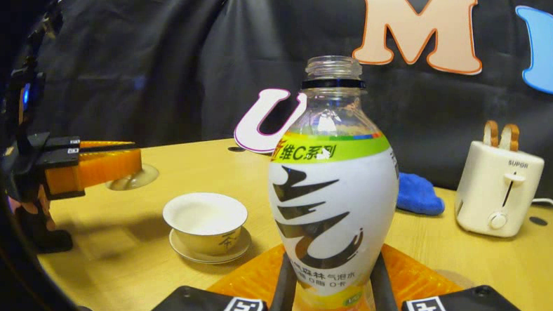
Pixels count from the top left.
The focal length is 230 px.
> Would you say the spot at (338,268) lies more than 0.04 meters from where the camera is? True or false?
True
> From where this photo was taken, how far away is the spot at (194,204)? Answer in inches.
9.6 inches
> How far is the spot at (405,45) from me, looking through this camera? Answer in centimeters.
47.5 centimeters
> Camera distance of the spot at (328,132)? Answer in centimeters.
8.0 centimeters
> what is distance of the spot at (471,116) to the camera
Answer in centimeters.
38.8 centimeters
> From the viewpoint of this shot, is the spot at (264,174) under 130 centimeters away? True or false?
True
